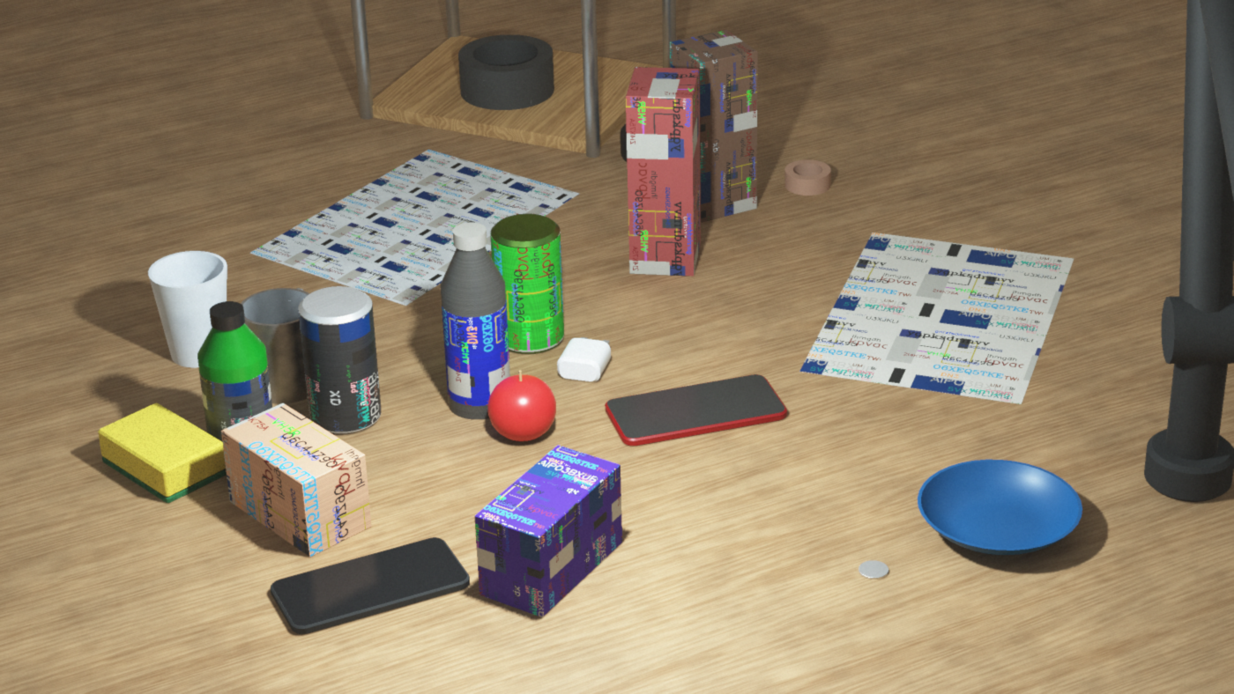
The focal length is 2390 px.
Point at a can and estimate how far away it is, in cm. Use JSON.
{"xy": [531, 280], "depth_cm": 224.6}
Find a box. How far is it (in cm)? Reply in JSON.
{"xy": [297, 479], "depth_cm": 197.3}
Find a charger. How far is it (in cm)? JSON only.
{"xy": [584, 359], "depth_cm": 223.1}
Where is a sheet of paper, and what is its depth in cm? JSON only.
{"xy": [408, 225], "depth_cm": 253.3}
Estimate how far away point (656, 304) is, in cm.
237.1
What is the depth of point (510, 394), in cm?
212.5
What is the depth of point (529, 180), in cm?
261.9
